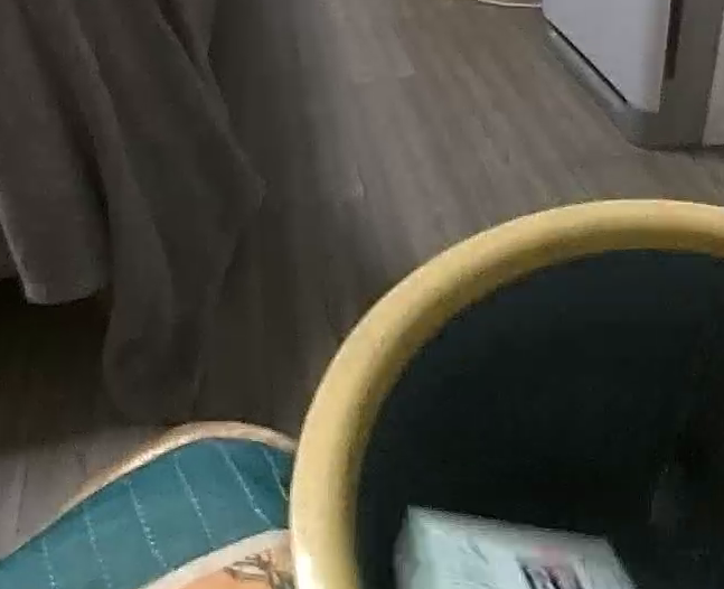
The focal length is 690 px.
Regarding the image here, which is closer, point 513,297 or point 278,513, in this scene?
point 278,513

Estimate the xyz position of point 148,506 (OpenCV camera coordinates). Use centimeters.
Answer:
(-7.6, 7.0, 22.3)

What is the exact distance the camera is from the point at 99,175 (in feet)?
1.550

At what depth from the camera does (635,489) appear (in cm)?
34.1

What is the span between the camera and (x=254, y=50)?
1.175m

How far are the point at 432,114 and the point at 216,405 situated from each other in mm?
515

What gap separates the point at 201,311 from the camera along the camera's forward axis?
24.41 inches

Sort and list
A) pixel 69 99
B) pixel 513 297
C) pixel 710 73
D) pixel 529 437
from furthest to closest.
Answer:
pixel 710 73, pixel 69 99, pixel 529 437, pixel 513 297

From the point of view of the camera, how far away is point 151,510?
22.2 cm

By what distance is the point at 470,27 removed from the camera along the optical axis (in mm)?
1142

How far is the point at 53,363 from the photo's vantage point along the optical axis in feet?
2.131

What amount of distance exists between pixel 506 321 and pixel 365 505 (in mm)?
98

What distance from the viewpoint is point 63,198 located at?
45.2 centimetres

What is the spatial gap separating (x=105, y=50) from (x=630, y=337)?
41.1 cm

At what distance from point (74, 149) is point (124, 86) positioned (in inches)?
2.72

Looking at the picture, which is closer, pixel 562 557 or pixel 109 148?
pixel 562 557

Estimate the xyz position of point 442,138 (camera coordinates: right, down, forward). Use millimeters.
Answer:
(97, -199, 852)

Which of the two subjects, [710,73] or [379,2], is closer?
[710,73]

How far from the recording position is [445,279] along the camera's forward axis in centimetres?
25.0

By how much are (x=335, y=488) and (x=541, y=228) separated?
0.435ft

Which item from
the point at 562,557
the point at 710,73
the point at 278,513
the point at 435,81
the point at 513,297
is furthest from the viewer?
the point at 435,81

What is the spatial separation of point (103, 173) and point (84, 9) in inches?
4.86

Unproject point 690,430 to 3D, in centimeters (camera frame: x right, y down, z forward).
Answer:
(16.3, 6.3, 30.9)
